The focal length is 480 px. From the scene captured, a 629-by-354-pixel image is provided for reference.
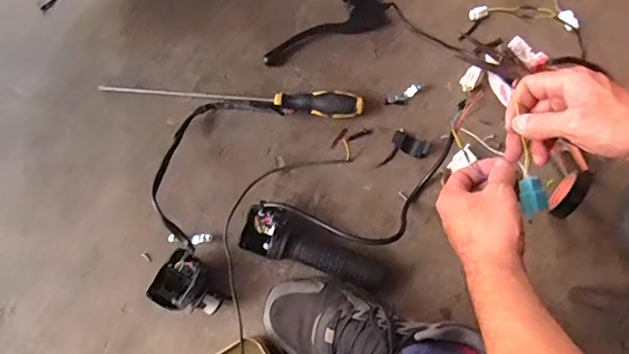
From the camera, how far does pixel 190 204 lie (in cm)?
60.5

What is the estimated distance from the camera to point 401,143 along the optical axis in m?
0.608

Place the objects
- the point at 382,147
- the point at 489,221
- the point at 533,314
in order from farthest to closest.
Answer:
1. the point at 382,147
2. the point at 489,221
3. the point at 533,314

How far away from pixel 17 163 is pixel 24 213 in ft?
0.216

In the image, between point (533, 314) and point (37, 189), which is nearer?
point (533, 314)

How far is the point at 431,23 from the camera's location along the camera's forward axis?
68.0 cm

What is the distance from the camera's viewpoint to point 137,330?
55.0cm

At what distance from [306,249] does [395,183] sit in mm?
145

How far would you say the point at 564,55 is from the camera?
0.657 m

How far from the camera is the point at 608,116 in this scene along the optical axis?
0.368m

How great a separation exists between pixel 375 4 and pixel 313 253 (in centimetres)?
35.3

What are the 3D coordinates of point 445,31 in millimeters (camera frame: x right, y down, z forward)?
(183, -202, 666)

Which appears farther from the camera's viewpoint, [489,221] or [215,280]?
[215,280]

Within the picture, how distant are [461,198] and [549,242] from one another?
0.785ft

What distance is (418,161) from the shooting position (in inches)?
23.73

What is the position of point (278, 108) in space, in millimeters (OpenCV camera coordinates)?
(-45, -85, 595)

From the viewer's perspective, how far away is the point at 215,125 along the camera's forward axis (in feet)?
2.038

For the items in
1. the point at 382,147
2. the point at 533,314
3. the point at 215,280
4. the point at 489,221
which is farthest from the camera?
the point at 382,147

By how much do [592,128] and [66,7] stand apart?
26.69 inches

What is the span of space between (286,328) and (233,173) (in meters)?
0.212

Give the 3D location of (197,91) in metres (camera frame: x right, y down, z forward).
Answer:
(-0.156, -0.113, 0.636)

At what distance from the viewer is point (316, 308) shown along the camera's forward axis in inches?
19.58
